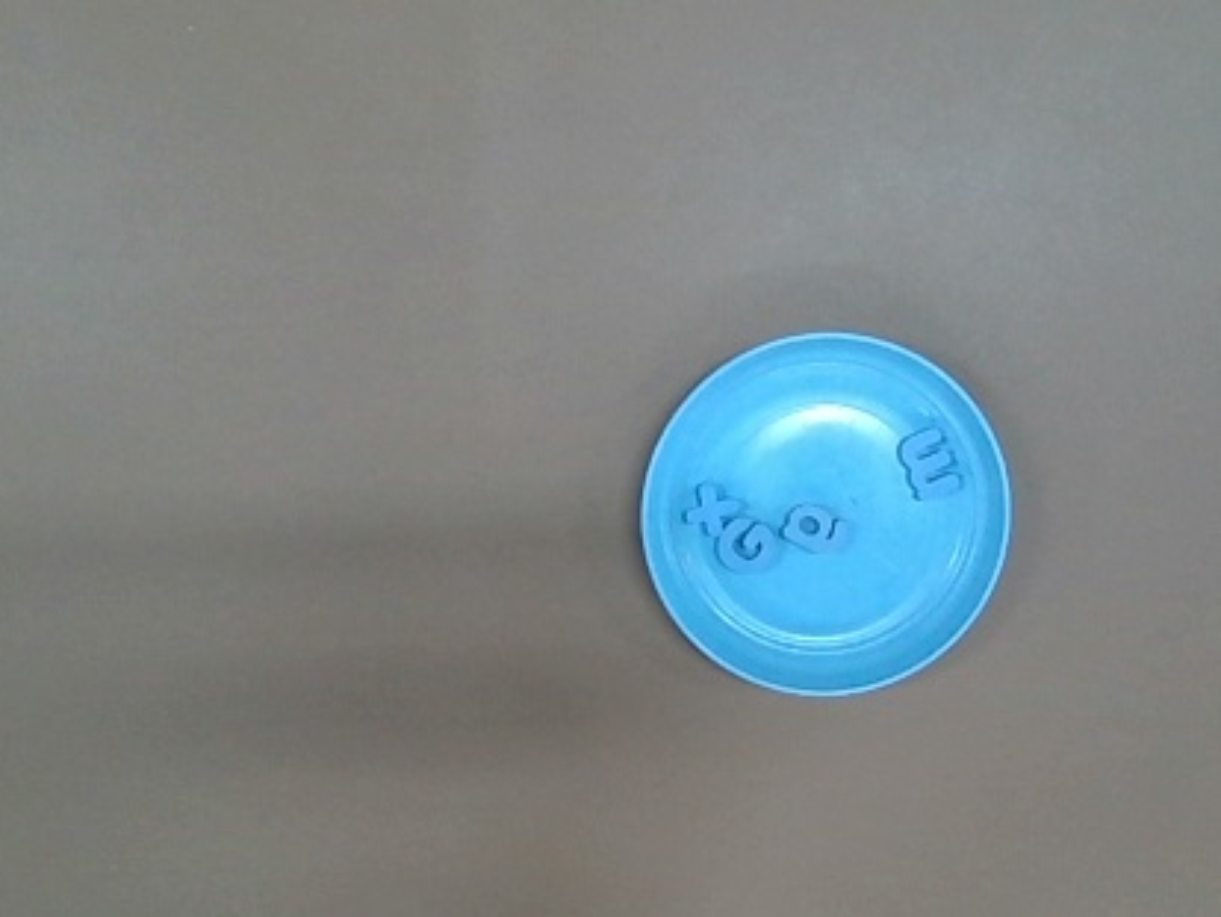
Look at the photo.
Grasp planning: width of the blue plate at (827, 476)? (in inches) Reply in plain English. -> The blue plate at (827, 476) is roughly 7.8 inches across.
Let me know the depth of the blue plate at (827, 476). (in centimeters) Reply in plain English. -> The z-distance from the camera to the blue plate at (827, 476) is 62.7 centimeters.
